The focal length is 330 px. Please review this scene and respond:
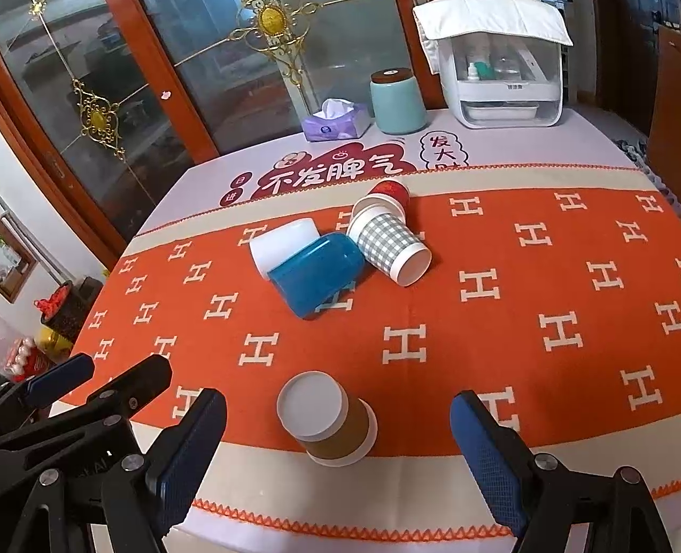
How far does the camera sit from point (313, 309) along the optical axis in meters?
0.391

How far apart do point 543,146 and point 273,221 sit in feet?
1.832

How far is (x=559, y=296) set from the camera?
0.323 meters

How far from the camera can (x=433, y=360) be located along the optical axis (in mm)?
322

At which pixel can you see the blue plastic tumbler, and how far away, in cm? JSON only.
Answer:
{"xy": [316, 272], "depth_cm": 38.4}

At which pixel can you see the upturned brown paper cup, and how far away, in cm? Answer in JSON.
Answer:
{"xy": [337, 433], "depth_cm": 22.5}

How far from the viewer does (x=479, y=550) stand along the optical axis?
184 mm

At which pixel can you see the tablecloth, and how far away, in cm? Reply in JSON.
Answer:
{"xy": [564, 285], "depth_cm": 33.0}

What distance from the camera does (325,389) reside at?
0.242 m

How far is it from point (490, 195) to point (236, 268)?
42.4 cm

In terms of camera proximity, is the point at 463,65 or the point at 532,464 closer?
the point at 532,464

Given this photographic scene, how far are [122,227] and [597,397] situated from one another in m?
1.648

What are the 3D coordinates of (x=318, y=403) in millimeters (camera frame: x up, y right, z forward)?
(-96, -16, 236)

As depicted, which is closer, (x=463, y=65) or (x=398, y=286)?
(x=398, y=286)

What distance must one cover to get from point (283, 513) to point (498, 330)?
0.292 metres

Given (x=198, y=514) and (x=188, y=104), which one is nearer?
(x=198, y=514)

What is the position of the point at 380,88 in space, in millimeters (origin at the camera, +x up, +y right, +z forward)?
(403, 85, 613)

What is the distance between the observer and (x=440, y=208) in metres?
0.477

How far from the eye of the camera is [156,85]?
73.1 cm

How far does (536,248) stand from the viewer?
1.239 ft
